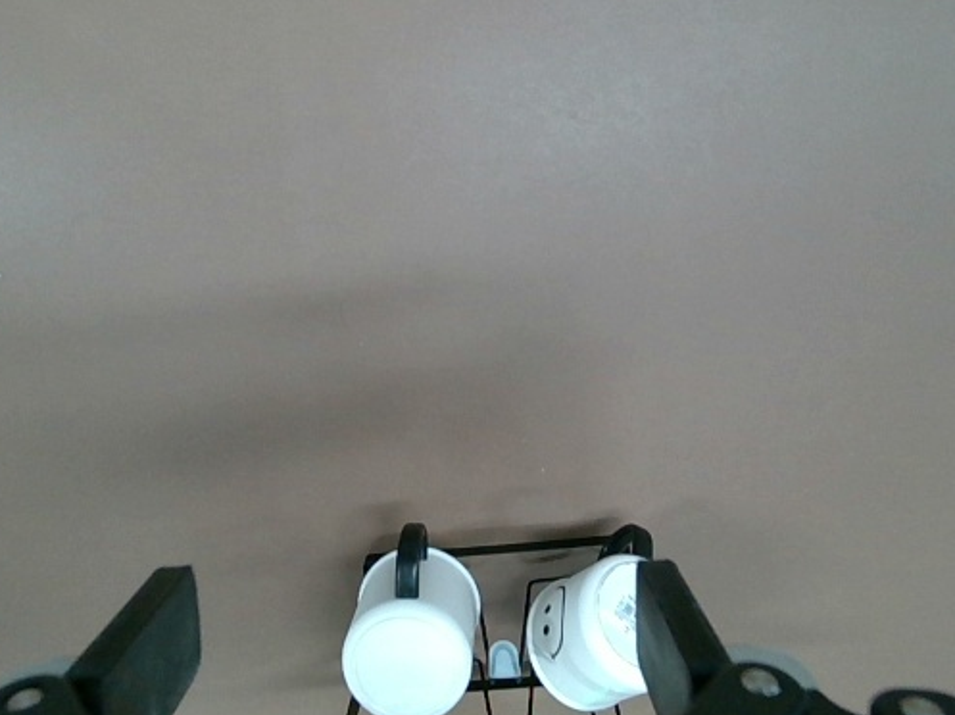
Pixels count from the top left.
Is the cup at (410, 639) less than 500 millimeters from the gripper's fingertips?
yes
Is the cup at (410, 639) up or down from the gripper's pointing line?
down
